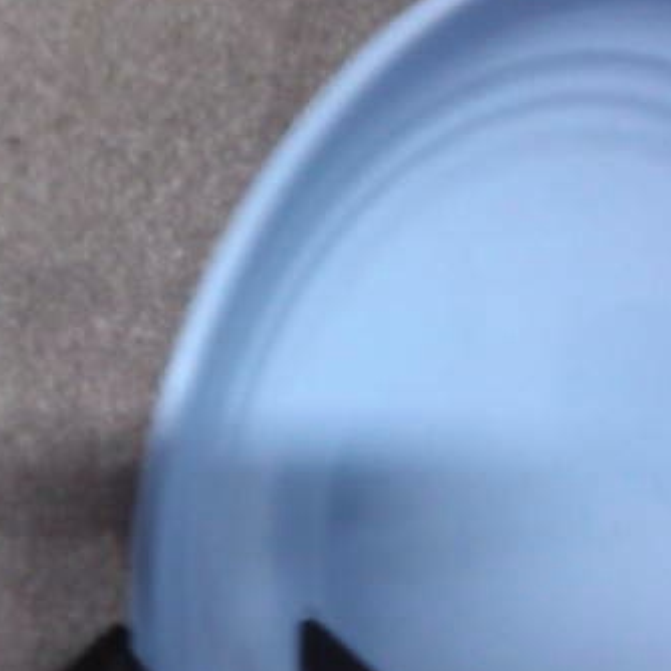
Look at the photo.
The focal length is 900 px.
(1) vertical distance from gripper axis to the blue plate at 519,360 (tool frame) (centimeters)? Use a full sentence.
Solution: The end-effector-frame vertical offset from the gripper line to the blue plate at 519,360 comes out to 3.4 centimeters up.
(2) Along the approach direction, how far must the gripper still advance to reach the blue plate at 519,360 (centimeters)? Use a full sentence.
Solution: Along where the gripper points, the separation between its tips and the blue plate at 519,360 is 2.6 centimeters.
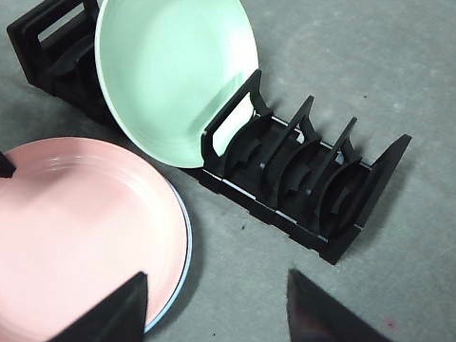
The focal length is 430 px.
(3) vertical distance from gripper axis to the green plate at 166,60 (tool frame) (centimeters)? Use a full sentence.
Solution: The end-effector-frame vertical offset from the gripper line to the green plate at 166,60 comes out to 3.0 centimeters up.
(4) Along the approach direction, how far must the gripper still advance to reach the green plate at 166,60 (centimeters)? Use a full sentence.
Solution: Along where the gripper points, the separation between its tips and the green plate at 166,60 is 34.4 centimeters.
